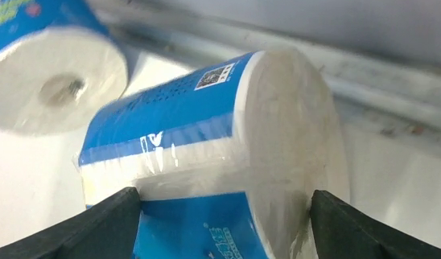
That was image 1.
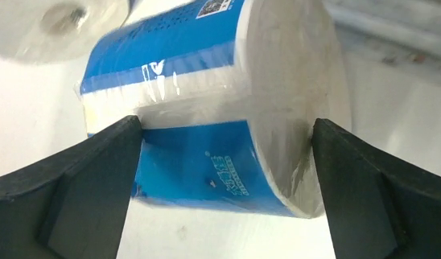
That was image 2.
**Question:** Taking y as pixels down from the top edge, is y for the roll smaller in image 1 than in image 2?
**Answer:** No.

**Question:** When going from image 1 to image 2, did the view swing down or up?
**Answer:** Down.

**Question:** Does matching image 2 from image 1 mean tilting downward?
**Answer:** Yes.

